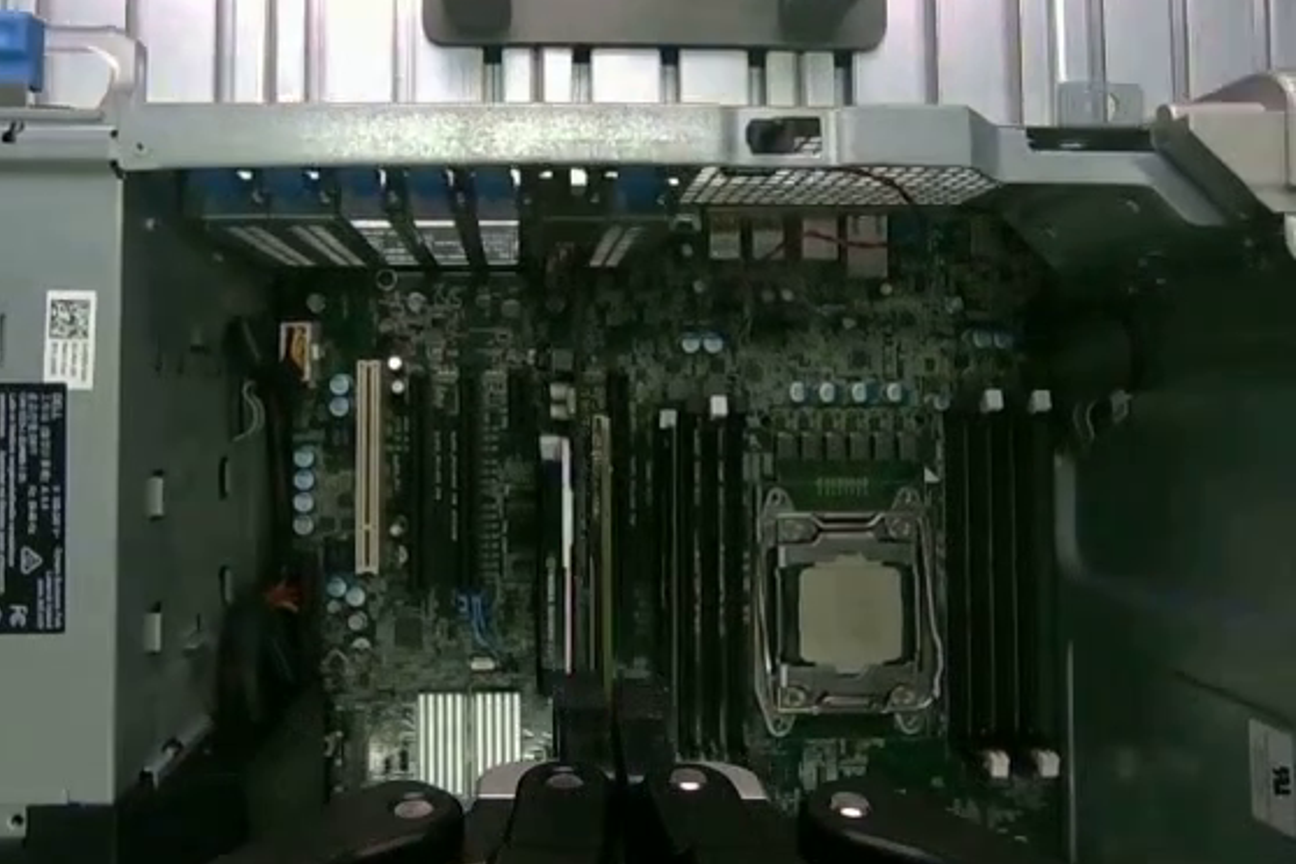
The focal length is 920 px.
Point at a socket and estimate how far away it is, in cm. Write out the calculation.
Location: (841, 609)
Edges: (842, 511), (850, 711)
Apparent size = sqrt((850 - 842)^2 + (711 - 511)^2) = 200 px
True size: about 8.2 cm
Distance from the camera = focal length * true size / apparent size = 920 * 8.2 / 200 = 37.7 cm
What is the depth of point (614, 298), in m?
0.390
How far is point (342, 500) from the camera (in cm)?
38.0
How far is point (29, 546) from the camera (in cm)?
23.4
